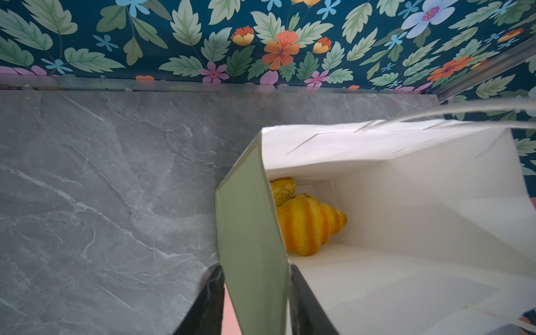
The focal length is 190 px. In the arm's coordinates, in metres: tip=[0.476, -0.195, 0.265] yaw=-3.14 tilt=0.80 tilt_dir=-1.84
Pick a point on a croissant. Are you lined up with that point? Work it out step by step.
Croissant: at (310, 225)
Spot straight below the gripper: (216, 246)
Offset right in the image ~ 0.108 m
Offset up in the image ~ 0.028 m
Image right, in the arm's axes = (cos(yaw), sin(yaw)) = (cos(-3.14), sin(-3.14)) = (-1.000, -0.002)
Image up, in the arm's axes = (-sin(yaw), cos(yaw)) = (0.002, -1.000)
Move = offset right * image right + offset up * image up = 0.108 * (-1.000, -0.002) + 0.028 * (0.002, -1.000) = (-0.108, -0.028) m
Goal = tip + move = (0.476, -0.195) + (-0.108, -0.028) = (0.368, -0.223) m
Distance to move = sqrt((-0.108)**2 + (-0.028)**2) = 0.112 m
Lined up (within 0.02 m)? 0.112 >= 0.02, so no
